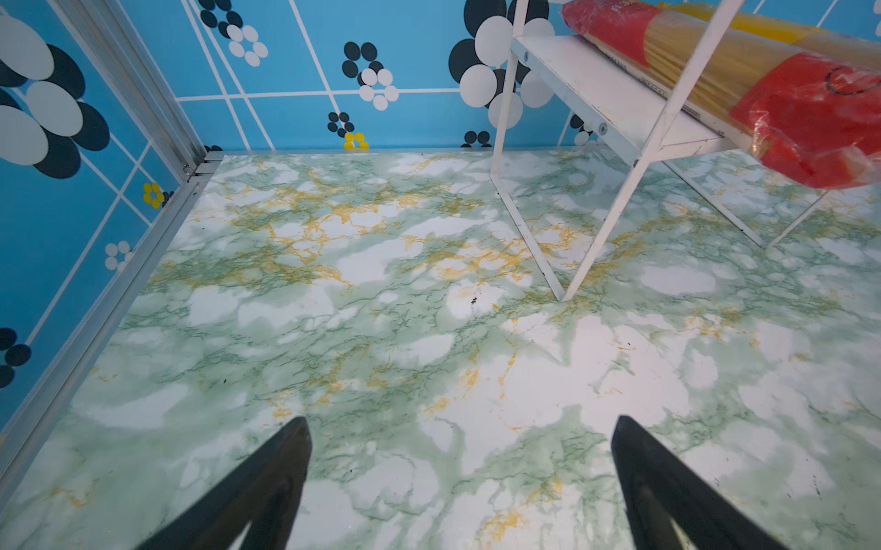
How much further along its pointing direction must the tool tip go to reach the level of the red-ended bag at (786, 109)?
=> 133 millimeters
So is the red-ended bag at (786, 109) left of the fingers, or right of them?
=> right
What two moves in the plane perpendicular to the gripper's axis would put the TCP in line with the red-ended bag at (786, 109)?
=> right by 193 millimeters, up by 78 millimeters
